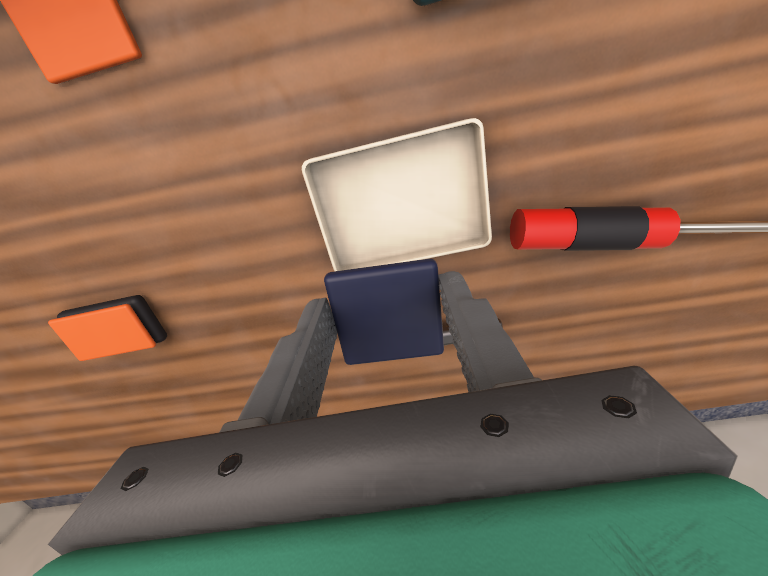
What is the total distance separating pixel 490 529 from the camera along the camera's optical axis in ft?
0.135

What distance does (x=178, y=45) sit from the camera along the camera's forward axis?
22.7cm

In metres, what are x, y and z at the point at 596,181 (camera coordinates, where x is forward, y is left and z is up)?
(0.264, -0.179, 0.090)

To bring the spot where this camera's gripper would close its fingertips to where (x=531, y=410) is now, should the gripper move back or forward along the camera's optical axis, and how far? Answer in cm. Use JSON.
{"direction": "back", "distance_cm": 9.6}

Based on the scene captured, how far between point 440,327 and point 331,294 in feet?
0.179

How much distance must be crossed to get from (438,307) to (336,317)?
0.159 feet

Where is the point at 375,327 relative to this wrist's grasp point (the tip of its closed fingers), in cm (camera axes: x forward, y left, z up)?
(-0.1, 0.5, -1.2)

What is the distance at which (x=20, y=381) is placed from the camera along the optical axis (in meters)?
0.377

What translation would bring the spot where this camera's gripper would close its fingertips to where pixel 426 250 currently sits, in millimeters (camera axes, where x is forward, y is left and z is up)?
(132, -38, 41)

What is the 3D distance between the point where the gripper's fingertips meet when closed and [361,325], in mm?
16

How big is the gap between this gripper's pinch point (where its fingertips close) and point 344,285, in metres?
0.023

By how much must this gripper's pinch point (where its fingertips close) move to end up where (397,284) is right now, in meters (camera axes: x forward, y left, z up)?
(-0.012, -0.005, 0.009)

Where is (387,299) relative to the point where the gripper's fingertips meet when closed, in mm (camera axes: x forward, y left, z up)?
(-8, -1, 2)

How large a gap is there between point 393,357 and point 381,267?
4.9cm

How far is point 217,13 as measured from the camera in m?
0.219

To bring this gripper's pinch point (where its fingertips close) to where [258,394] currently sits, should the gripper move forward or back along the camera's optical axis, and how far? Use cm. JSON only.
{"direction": "back", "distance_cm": 5.6}

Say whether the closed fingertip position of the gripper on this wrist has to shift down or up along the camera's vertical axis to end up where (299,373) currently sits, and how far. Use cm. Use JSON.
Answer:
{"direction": "down", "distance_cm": 2.1}

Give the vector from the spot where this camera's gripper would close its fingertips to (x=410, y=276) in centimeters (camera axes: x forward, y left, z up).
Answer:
(-1.4, -1.1, 1.3)

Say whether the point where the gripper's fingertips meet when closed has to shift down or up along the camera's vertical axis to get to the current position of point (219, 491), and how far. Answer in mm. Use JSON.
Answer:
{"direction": "down", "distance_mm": 29}

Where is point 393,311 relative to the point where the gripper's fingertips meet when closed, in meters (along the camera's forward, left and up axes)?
(-0.005, -0.004, -0.004)
